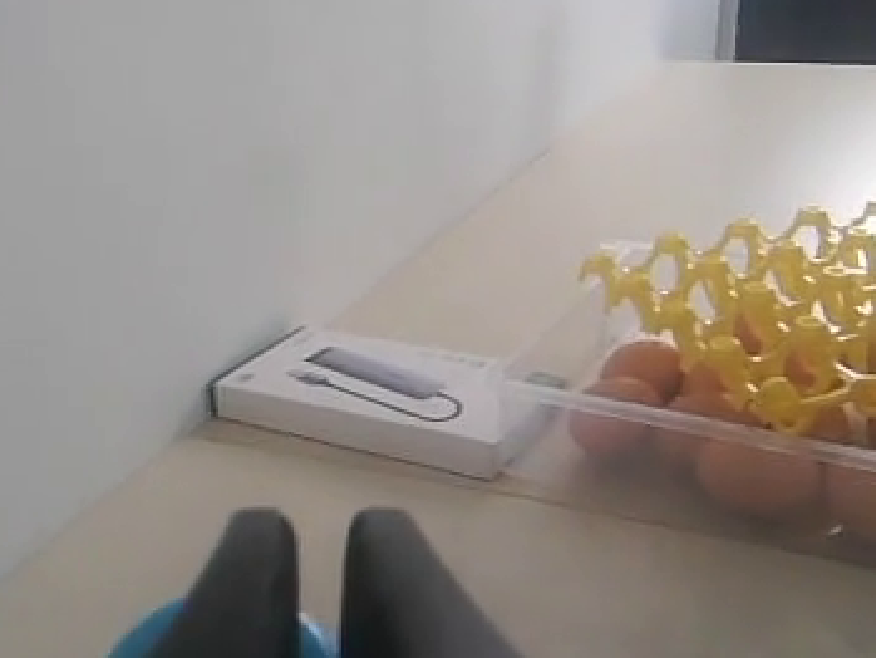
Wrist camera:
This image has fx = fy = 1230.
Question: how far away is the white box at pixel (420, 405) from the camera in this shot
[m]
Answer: Approx. 0.627 meters

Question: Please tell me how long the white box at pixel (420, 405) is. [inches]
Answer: Approx. 6.4 inches

